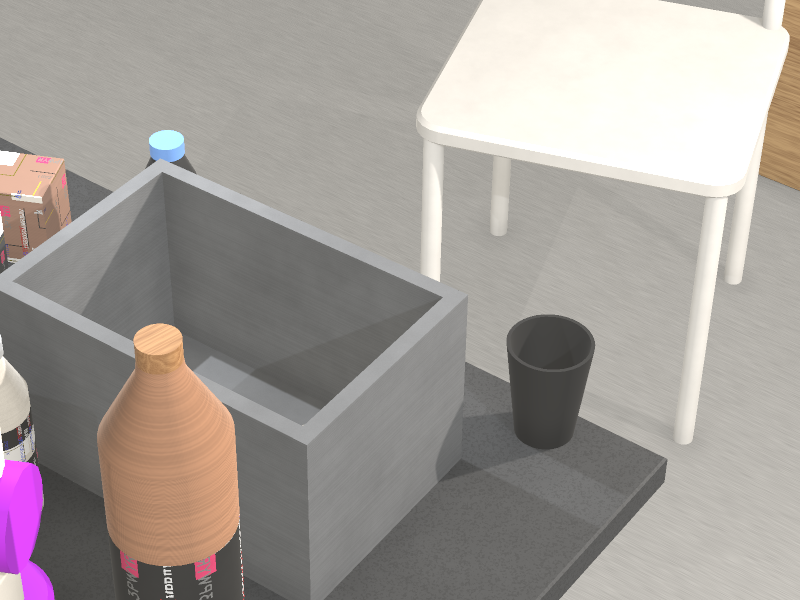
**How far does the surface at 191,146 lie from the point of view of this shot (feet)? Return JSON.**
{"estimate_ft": 10.9}

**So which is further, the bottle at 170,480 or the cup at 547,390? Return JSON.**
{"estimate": "cup"}

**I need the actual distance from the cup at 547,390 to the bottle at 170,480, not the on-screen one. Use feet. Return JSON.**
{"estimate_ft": 1.3}

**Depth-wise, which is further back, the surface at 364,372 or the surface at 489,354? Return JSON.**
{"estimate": "surface at 489,354"}

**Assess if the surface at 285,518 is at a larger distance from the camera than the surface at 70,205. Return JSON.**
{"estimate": false}

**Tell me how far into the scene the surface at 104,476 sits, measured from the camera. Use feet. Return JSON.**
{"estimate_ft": 4.1}

